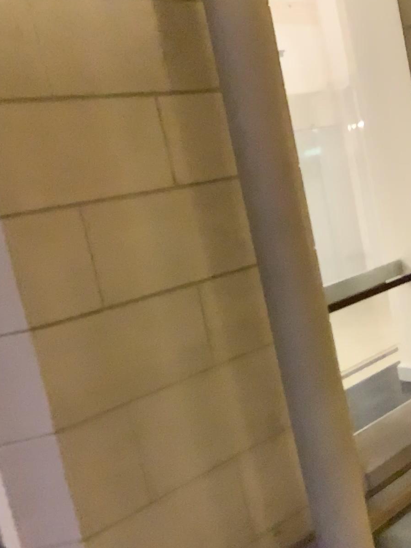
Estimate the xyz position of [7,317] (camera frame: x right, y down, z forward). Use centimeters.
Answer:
(-69, 15, 255)

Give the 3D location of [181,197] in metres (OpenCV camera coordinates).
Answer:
(-0.10, -0.32, 3.12)

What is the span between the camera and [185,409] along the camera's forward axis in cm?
302

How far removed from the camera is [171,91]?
10.3ft

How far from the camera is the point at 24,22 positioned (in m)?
2.67

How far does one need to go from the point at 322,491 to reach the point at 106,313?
3.50 feet

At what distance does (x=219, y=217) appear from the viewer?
3258 mm

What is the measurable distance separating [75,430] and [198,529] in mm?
750

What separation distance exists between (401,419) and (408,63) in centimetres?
237

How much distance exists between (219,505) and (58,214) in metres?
1.41

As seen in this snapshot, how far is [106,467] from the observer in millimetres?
2736

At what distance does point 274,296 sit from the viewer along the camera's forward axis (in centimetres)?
269

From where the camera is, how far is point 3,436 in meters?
2.61

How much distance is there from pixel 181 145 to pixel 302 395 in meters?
1.17

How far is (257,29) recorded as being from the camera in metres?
2.63

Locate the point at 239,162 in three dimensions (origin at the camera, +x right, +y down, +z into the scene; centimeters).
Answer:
(12, -39, 263)

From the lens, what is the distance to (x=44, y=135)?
2.69 metres

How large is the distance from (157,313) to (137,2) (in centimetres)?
126
